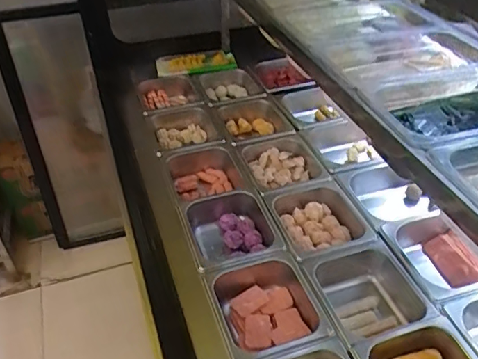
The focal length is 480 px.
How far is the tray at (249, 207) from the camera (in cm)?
88.1
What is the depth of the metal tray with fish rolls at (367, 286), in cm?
78.1
